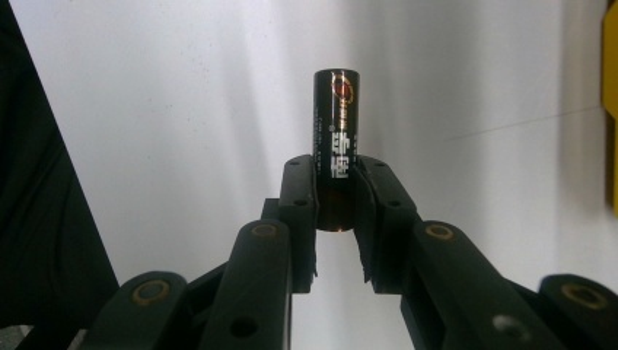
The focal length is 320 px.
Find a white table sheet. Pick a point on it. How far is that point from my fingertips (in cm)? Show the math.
Where the fingertips would meet: pixel (333, 193), depth: about 11.2 cm
White table sheet: pixel (181, 110), depth: about 17.3 cm
Ahead = object depth - fingertip depth = 17.3 - 11.2 = 6.1 cm
Right of the fingertips: about -7.8 cm
Down from the fingertips: about -4.2 cm
Total distance = sqrt(ahead^2 + right^2 + down^2) = sqrt(6.1^2 + (-7.8)^2 + (-4.2)^2) = 10.8 cm
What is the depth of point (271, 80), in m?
0.173
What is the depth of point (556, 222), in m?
0.202
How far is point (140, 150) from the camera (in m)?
0.176
